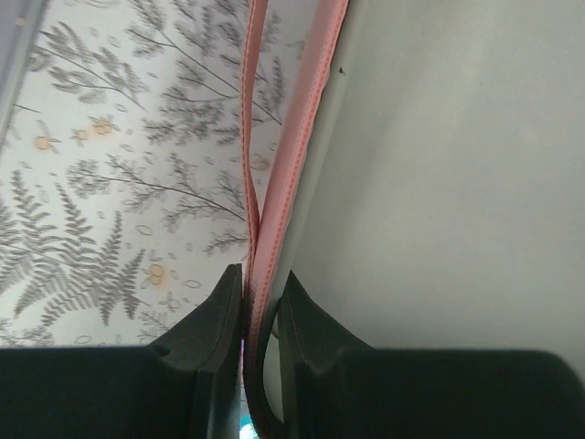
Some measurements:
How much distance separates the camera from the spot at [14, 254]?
About 0.248 metres.
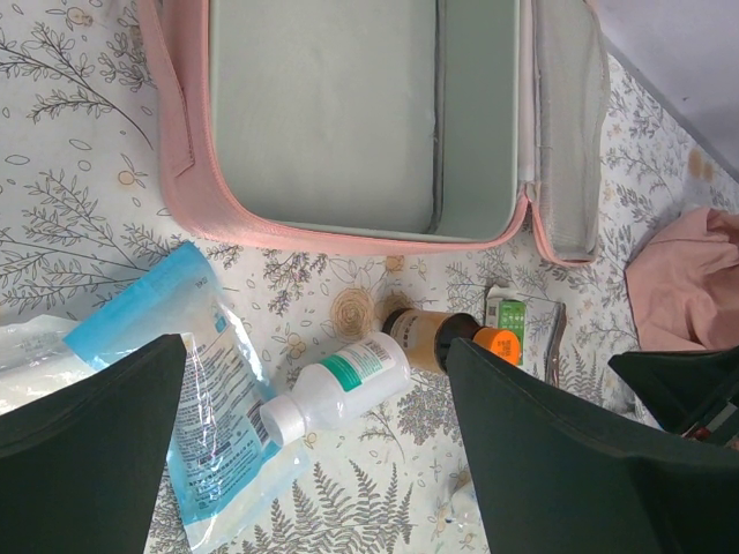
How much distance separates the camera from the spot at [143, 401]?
About 0.110 metres.
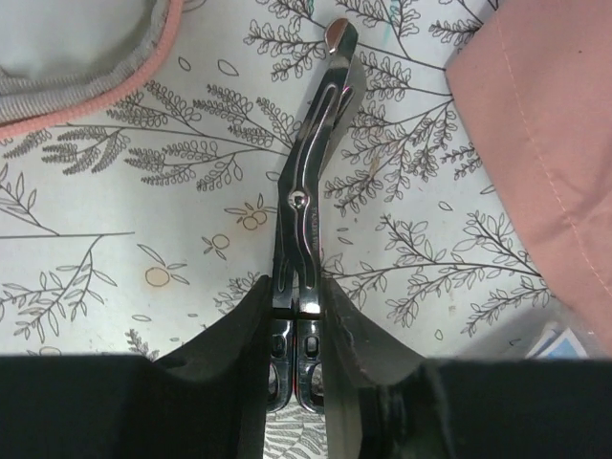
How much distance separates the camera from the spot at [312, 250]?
About 0.143 metres.
